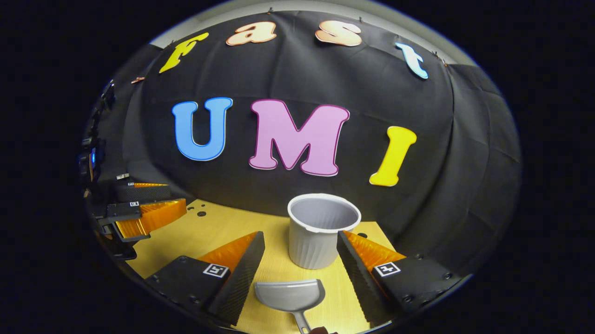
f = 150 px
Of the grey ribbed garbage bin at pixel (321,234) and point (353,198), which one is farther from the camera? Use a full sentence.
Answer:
Comparing point (353,198) with the grey ribbed garbage bin at pixel (321,234), the object at greater depth is point (353,198).
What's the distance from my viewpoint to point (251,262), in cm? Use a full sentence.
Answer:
The z-distance from the camera to point (251,262) is 10.0 centimeters.
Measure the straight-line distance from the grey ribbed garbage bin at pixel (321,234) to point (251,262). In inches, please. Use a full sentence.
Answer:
The distance separating the grey ribbed garbage bin at pixel (321,234) and point (251,262) is roughly 9.8 inches.
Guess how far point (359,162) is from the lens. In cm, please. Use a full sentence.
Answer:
Measured from the camera, point (359,162) is 54.9 centimeters away.
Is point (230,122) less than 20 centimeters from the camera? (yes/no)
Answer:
no
